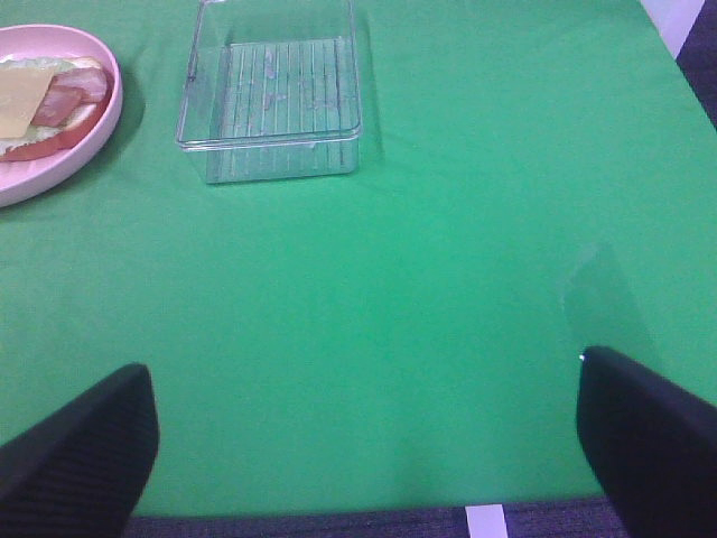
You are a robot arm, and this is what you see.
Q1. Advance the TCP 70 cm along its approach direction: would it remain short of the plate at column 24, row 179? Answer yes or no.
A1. No

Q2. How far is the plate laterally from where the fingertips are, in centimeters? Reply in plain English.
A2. To line the gripper up with the plate, it needs to move 23.3 cm to the left.

